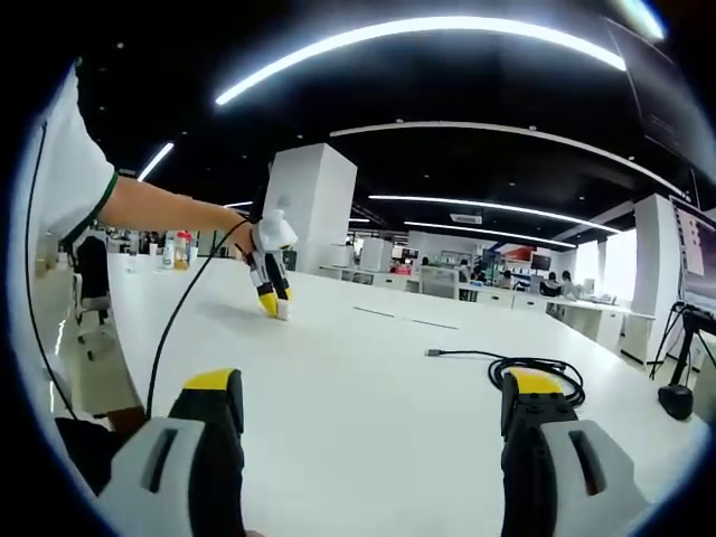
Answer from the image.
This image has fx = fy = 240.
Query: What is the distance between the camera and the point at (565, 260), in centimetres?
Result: 466.4 cm
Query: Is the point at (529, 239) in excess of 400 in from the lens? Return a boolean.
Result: false
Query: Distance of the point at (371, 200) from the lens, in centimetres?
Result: 543.6 cm
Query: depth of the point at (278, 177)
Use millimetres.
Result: 3422 mm
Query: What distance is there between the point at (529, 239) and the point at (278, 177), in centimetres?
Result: 593.8 cm
